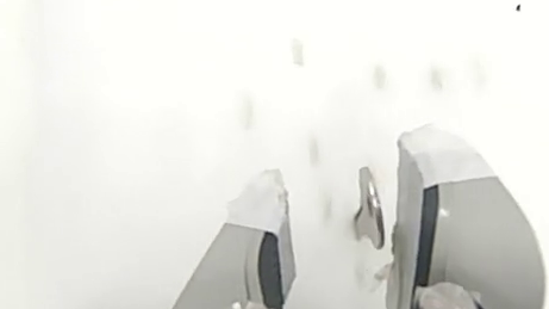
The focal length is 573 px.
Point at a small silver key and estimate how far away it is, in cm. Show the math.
Pixel: (370, 212)
Edges: (369, 167), (369, 240)
Size in the image = 240 - 167 = 73 px
Physical size ≈ 2.0 cm
Depth = focal length * physical size / size in the image = 573 * 2.0 / 73 = 15.7 cm
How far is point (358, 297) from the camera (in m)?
0.150
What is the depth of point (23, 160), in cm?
15.2
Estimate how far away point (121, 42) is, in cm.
16.0
